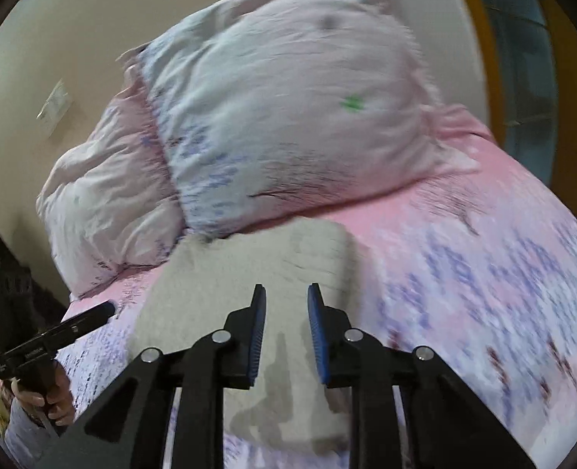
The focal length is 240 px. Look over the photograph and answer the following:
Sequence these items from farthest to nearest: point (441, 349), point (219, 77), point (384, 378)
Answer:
1. point (219, 77)
2. point (441, 349)
3. point (384, 378)

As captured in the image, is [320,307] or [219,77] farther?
[219,77]

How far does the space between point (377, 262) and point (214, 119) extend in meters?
0.257

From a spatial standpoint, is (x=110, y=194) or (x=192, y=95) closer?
(x=192, y=95)

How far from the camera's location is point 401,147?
0.259 meters

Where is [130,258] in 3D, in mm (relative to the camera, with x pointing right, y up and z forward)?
(-311, -47, 389)

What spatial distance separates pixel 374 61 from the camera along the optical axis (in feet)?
0.668

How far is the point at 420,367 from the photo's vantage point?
6.2 cm

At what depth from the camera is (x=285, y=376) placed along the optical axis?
138 mm

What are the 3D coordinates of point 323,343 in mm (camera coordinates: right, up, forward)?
(13, -41, 82)

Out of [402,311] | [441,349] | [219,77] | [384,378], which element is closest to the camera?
[384,378]

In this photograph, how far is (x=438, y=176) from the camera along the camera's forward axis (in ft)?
0.910

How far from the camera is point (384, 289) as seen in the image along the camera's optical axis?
7.96 inches

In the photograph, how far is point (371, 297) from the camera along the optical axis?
20.2 centimetres

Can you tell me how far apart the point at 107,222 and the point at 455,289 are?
0.513m

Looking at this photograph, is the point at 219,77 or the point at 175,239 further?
the point at 175,239

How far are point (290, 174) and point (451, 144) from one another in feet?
0.934

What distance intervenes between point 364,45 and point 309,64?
7.1cm

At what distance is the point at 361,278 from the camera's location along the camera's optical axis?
0.222 metres

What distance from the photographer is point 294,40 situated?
0.206 metres

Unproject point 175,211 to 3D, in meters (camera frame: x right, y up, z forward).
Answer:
(-0.199, 0.041, 0.382)

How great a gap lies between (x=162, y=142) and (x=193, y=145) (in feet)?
0.295

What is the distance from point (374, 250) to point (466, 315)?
0.392 ft
